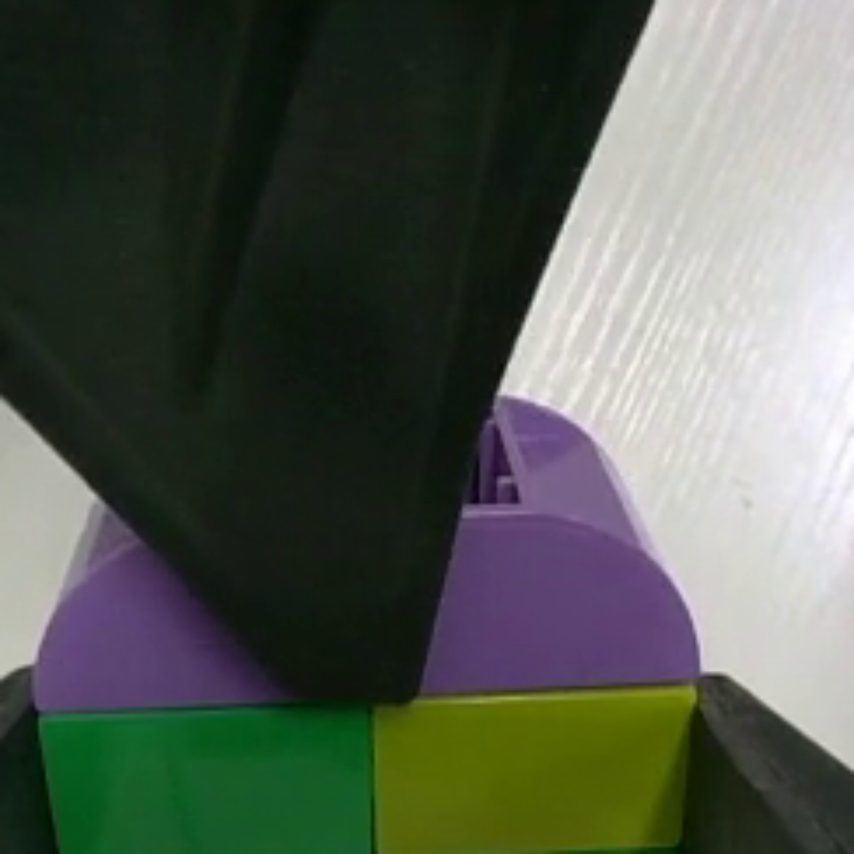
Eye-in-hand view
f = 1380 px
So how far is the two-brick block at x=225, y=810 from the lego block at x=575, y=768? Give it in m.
I get 0.034 metres.

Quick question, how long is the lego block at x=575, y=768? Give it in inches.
Probably 1.2 inches.

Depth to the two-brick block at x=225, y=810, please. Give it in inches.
5.3 inches.

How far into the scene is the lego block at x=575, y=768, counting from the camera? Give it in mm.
About 134 millimetres from the camera.

